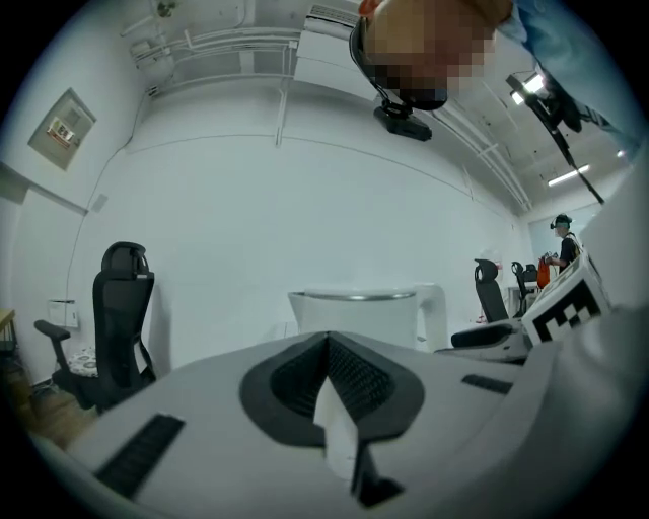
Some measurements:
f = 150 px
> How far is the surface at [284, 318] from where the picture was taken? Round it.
~85 cm
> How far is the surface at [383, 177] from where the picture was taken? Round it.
~119 cm
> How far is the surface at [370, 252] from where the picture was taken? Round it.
~106 cm
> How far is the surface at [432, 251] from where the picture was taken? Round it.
~123 cm
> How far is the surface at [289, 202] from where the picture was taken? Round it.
~95 cm
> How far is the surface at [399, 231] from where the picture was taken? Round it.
~115 cm
